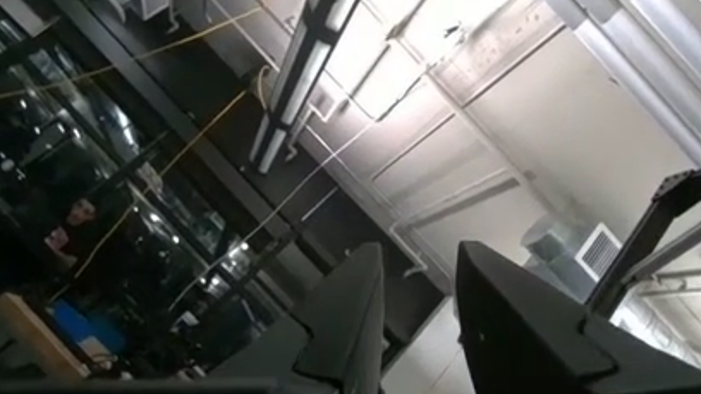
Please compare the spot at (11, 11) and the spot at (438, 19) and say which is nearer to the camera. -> The spot at (438, 19).
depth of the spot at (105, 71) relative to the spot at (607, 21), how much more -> 7.1 feet.
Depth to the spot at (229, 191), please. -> 13.4 feet.
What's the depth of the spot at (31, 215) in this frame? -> 12.3 feet.
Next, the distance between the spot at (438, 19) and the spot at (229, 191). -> 7.1 feet.
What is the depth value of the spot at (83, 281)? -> 12.4 feet.
